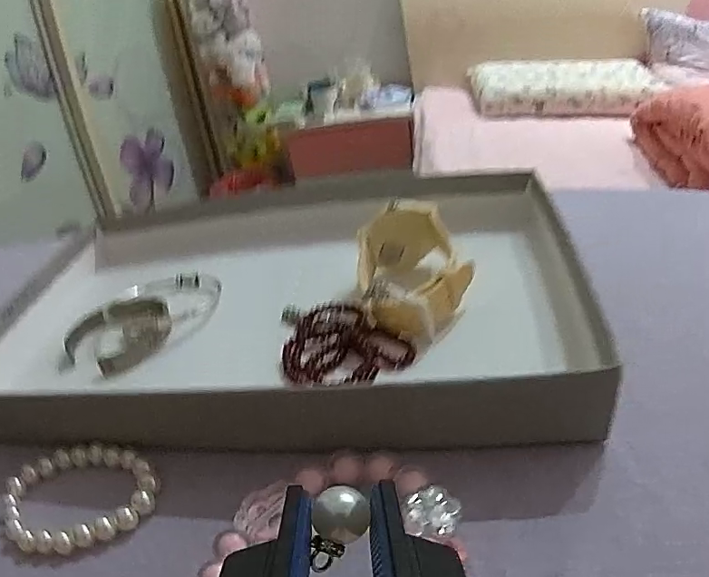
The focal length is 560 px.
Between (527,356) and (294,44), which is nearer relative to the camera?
(527,356)

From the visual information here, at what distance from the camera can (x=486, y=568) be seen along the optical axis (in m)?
0.155

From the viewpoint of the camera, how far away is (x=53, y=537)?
178 millimetres

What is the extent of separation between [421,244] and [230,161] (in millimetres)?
2118

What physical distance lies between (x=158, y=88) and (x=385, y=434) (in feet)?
6.672

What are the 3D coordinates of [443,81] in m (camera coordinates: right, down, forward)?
(0.343, -0.807, 2.049)

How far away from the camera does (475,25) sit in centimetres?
192.8

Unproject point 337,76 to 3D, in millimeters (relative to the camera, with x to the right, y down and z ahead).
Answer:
(-63, -858, 2151)

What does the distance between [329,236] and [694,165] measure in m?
1.011

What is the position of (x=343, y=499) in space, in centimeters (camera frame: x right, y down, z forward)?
(-0.2, 4.8, 12.1)

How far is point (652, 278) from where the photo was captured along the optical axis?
0.281 meters

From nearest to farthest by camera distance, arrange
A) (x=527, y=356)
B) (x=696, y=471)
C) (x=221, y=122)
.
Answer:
(x=696, y=471)
(x=527, y=356)
(x=221, y=122)

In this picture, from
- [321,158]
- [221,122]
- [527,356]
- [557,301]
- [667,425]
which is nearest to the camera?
[667,425]

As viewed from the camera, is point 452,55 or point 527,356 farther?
point 452,55

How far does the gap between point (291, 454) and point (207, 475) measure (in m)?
0.035

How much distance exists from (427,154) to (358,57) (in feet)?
2.815

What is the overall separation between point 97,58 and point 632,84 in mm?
1685

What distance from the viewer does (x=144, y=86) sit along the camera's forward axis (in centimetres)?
181.7

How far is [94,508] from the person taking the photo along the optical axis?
197 millimetres

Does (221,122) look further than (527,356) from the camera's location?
Yes

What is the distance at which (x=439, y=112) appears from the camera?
1797mm

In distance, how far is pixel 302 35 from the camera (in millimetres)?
2086

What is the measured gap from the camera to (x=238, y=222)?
38.8cm
